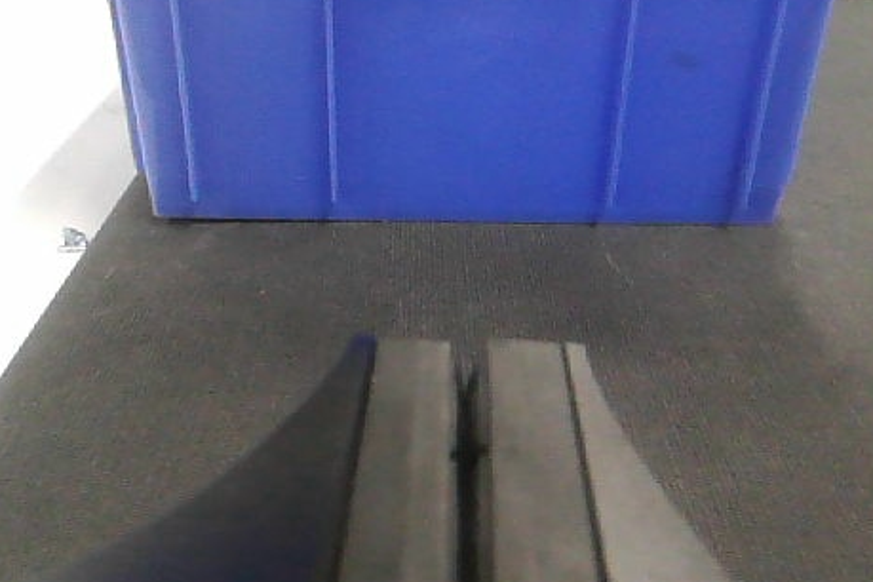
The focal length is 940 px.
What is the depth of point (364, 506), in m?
0.08
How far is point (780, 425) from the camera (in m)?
0.33
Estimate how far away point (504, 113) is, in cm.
43.7
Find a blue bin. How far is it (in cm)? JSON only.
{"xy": [394, 12], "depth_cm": 41.0}
